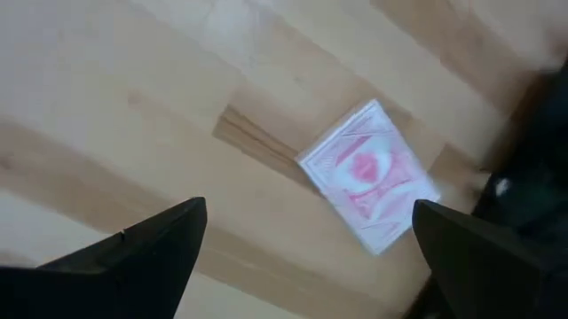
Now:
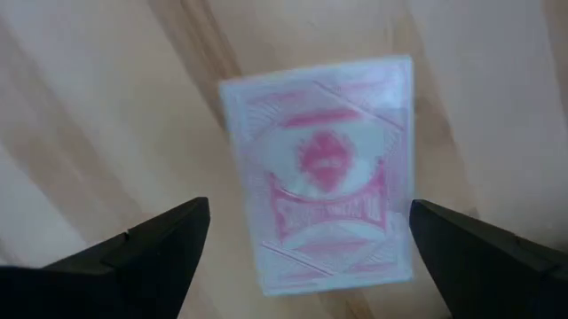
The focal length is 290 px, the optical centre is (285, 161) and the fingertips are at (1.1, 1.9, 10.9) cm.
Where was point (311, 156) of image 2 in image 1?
[357, 169]
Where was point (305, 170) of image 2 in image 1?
[358, 178]
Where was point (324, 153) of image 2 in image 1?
[362, 164]
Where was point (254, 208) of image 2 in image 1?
[346, 214]
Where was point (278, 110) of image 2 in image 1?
[331, 158]
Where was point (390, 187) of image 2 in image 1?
[402, 160]
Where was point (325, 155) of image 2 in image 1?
[363, 165]
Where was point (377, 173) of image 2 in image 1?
[392, 158]
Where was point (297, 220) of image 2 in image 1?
[370, 204]
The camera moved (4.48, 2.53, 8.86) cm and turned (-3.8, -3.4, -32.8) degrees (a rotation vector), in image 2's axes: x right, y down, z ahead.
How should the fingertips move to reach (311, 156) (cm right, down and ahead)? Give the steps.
Same point in image 1: (357, 169)
Lens distortion: small
With the camera's turn undone = (357, 169) rotated by (3.8, 3.4, 32.8) degrees = (364, 194)
Disparity in x = 364 - 311 = 53 px
Pixels from centre = 364 - 285 = 79 px
Depth = (focal length × move right - pixels from centre × move ahead) / disparity = (290 × 4.48 - 79 × 8.86) / 53 = (1299.2 - 699.94) / 53 = 599.26 / 53 = 11.3 cm
Right of the camera = (x - centre x) × depth / focal length = (311 - 285) × 11.3 / 290 = 1.0 cm
Down from the camera = (y - centre y) × depth / focal length = (156 - 161) × 11.3 / 290 = -0.2 cm
From the fingertips = (right, down, depth) - fingertips = (1.0, -0.2, 11.3) - (1.1, 1.9, 10.9) = (-0.1, -2.1, 0.4) cm
Between the fingers? maybe
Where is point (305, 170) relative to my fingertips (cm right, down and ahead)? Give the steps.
Same point in image 1: (358, 178)
Lens distortion: small
With the camera's turn undone = (358, 178) rotated by (3.8, 3.4, 32.8) degrees = (359, 202)
Disparity in x = 359 - 305 = 54 px
Pixels from centre = 359 - 285 = 74 px
Depth = (focal length × move right - pixels from centre × move ahead) / disparity = (290 × 4.48 - 74 × 8.86) / 54 = (1299.2 - 655.64) / 54 = 643.56 / 54 = 11.9 cm
Right of the camera = (x - centre x) × depth / focal length = (305 - 285) × 11.9 / 290 = 0.8 cm
Down from the camera = (y - centre y) × depth / focal length = (170 - 161) × 11.9 / 290 = 0.4 cm
From the fingertips = (right, down, depth) - fingertips = (0.8, 0.4, 11.9) - (1.1, 1.9, 10.9) = (-0.3, -1.5, 1.0) cm
Between the fingers? maybe
